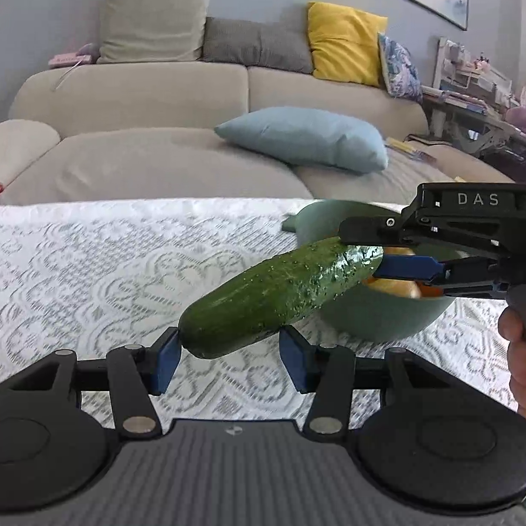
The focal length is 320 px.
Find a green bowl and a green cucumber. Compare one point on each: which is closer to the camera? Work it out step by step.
Green bowl: at (372, 321), depth ≈ 25.5 cm
Green cucumber: at (283, 292), depth ≈ 14.6 cm
Comparison: 14.6 < 25.5
Closer to the camera: green cucumber
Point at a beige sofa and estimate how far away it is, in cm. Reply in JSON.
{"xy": [146, 160], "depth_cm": 69.2}
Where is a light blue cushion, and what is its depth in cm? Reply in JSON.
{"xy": [309, 139], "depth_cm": 73.9}
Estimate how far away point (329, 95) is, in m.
1.219
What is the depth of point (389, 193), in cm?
71.3
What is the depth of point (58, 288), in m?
0.319
